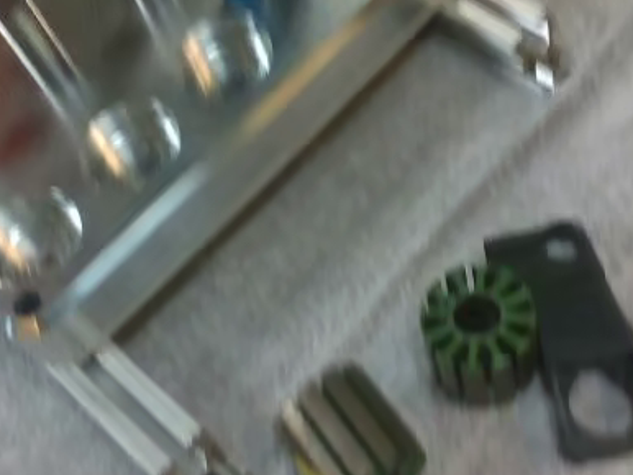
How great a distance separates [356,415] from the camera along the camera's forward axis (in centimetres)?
34.1

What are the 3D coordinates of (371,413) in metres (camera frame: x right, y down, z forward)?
(0.019, 0.061, 0.342)

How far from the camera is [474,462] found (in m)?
0.362

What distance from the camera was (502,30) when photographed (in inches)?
16.70

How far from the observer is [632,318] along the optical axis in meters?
0.375

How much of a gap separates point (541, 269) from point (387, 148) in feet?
0.308

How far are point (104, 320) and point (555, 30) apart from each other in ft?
0.760

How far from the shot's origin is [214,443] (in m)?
0.367

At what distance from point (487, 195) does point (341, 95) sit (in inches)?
2.92

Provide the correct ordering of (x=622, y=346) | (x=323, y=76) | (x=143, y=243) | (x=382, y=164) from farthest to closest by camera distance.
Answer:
1. (x=382, y=164)
2. (x=323, y=76)
3. (x=143, y=243)
4. (x=622, y=346)

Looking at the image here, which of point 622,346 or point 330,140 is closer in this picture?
point 622,346

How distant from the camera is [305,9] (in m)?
0.407

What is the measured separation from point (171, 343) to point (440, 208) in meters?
0.125

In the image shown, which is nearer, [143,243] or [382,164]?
[143,243]

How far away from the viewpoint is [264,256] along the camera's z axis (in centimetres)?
42.2

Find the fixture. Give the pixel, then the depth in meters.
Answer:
[115, 125], 0.400 meters

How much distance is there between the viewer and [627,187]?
402mm

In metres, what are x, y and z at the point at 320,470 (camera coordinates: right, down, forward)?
(0.001, 0.079, 0.335)
